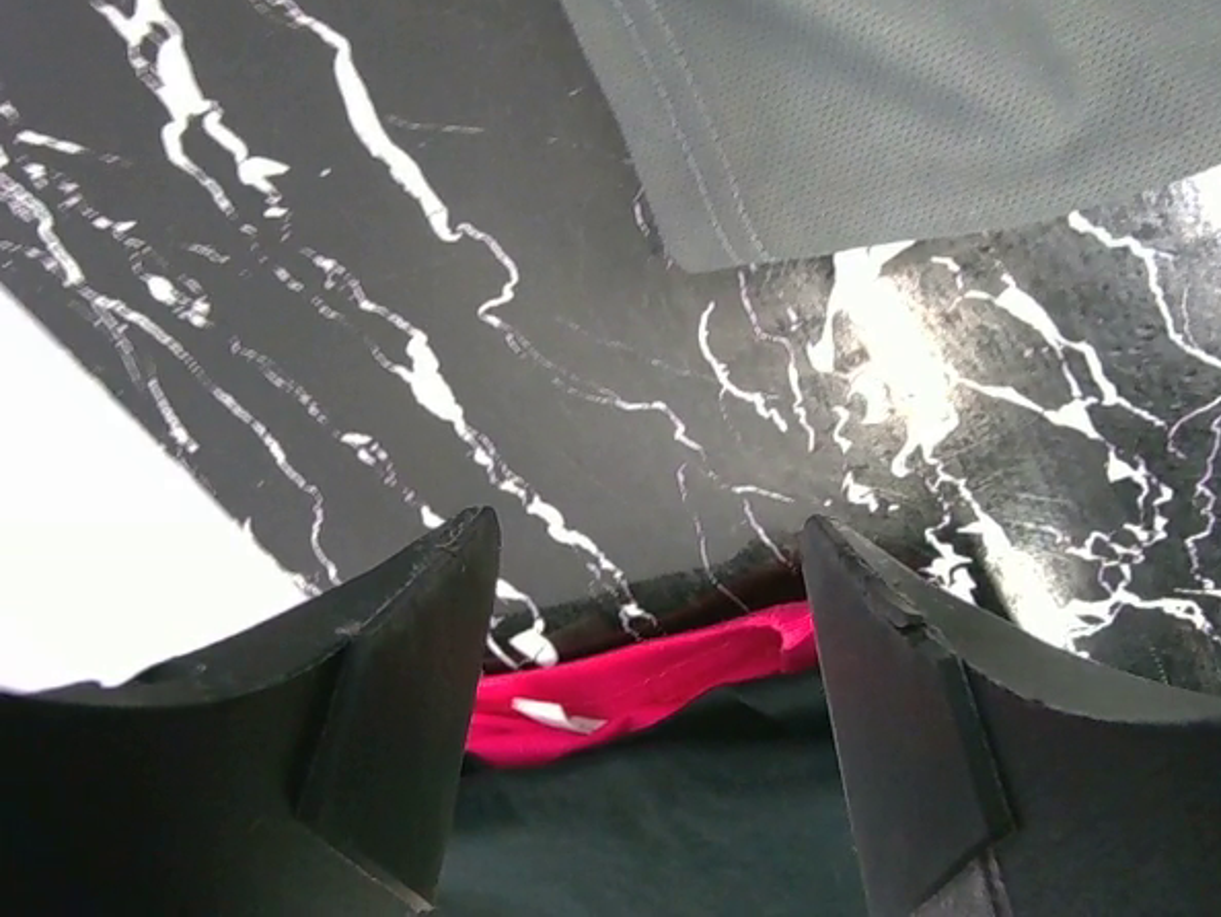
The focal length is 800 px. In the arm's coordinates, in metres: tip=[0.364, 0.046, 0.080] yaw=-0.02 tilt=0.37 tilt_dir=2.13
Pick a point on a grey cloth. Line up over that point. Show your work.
Grey cloth: pixel (825, 93)
Going straight down, the gripper lands at: (710, 364)
Error right in the picture ~ 0.022 m
Error up in the picture ~ 0.067 m
Picture right, in the arm's axes = (cos(yaw), sin(yaw)) = (cos(-0.02), sin(-0.02)) = (1.000, -0.020)
Picture up, in the arm's axes = (-sin(yaw), cos(yaw)) = (0.020, 1.000)
Move = error right * picture right + error up * picture up = 0.022 * (1.000, -0.020) + 0.067 * (0.020, 1.000) = (0.023, 0.067) m
New position = tip + move = (0.364, 0.046) + (0.023, 0.067) = (0.387, 0.113) m
Distance to move = sqrt(0.023**2 + 0.067**2) = 0.071 m
Lined up to begin with (within 0.02 m)? 0.071 >= 0.02, so no
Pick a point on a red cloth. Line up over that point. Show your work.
Red cloth: pixel (537, 716)
Going straight down, the gripper lands at: (710, 364)
Error right in the picture ~ -0.053 m
Error up in the picture ~ -0.140 m
Picture right, in the arm's axes = (cos(yaw), sin(yaw)) = (cos(-0.02), sin(-0.02)) = (1.000, -0.020)
Picture up, in the arm's axes = (-sin(yaw), cos(yaw)) = (0.020, 1.000)
Move = error right * picture right + error up * picture up = -0.053 * (1.000, -0.020) + (-0.140) * (0.020, 1.000) = (-0.056, -0.139) m
New position = tip + move = (0.364, 0.046) + (-0.056, -0.139) = (0.308, -0.093) m
Distance to move = sqrt((-0.056)**2 + (-0.139)**2) = 0.150 m
Lined up to begin with (within 0.02 m)? 0.150 >= 0.02, so no
